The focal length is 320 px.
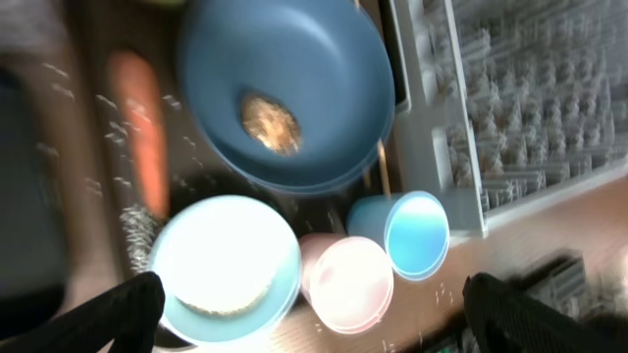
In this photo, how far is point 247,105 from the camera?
304 millimetres

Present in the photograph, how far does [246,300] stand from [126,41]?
254 mm

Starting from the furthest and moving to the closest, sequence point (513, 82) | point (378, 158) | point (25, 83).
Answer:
1. point (513, 82)
2. point (378, 158)
3. point (25, 83)

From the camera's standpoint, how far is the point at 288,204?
329 mm

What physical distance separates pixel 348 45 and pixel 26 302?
35.9cm

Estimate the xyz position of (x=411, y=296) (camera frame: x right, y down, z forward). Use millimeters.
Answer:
(119, 150, 397)

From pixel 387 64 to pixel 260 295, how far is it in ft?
0.857

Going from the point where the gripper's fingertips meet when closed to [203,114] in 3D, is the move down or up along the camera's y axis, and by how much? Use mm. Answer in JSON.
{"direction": "up", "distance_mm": 88}

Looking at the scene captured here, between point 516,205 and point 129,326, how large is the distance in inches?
19.63

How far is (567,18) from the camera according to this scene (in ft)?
1.704

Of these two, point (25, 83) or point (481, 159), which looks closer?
point (25, 83)

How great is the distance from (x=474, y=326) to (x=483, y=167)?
0.402 metres

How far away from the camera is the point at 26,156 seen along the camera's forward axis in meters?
0.241

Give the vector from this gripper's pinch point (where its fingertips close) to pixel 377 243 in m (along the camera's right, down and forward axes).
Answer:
(0.057, 0.028, 0.198)

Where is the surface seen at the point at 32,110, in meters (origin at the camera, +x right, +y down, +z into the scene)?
(-0.219, -0.051, 0.244)

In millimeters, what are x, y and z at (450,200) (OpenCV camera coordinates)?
(143, 25, 338)

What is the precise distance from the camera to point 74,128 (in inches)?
10.02

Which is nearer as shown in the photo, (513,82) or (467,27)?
(467,27)

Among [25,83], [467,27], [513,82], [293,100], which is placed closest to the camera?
[25,83]

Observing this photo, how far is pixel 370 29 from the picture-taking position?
12.64 inches

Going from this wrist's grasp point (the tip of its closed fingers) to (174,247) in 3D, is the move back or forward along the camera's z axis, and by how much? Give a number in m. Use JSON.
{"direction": "forward", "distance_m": 0.163}

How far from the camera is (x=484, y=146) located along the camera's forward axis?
44.5 centimetres

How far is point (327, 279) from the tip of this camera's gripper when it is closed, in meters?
0.207

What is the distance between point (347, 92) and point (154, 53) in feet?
0.643

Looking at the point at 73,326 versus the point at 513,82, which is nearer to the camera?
the point at 73,326

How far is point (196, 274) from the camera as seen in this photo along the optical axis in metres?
0.281

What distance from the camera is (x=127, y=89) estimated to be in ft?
0.821
